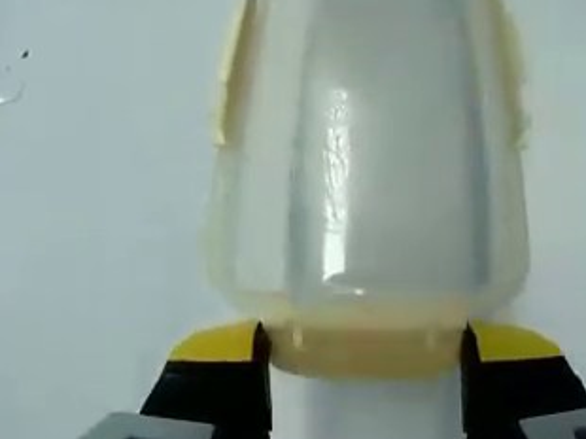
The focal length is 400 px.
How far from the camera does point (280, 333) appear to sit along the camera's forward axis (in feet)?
0.381

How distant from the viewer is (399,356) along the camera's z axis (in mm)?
113

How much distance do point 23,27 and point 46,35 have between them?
0.069 meters

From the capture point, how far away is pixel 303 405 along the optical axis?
0.219m

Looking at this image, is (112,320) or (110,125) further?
(110,125)

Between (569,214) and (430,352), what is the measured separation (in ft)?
0.484

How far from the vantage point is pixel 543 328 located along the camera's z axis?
0.188m

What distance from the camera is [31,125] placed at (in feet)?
1.052

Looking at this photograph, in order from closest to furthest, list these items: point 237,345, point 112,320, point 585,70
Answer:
point 237,345 < point 585,70 < point 112,320

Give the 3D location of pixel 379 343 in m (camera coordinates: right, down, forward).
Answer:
(0.024, 0.037, 0.113)

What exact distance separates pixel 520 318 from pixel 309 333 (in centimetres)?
14.3

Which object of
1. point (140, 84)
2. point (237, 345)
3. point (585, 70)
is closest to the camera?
point (237, 345)

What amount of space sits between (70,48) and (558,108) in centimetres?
41.5

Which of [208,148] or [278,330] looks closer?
[278,330]

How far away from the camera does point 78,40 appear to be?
321 millimetres

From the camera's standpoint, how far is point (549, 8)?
0.207 meters

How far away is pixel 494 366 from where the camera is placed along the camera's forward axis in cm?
8.2

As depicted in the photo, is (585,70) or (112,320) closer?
(585,70)

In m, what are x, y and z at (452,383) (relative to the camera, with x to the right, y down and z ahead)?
(0.083, 0.095, 0.198)

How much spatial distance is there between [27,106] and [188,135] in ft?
0.700

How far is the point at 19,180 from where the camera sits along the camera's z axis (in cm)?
31.4

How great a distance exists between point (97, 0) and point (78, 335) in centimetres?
30.7

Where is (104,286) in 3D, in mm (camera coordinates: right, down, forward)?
(-137, 54, 268)
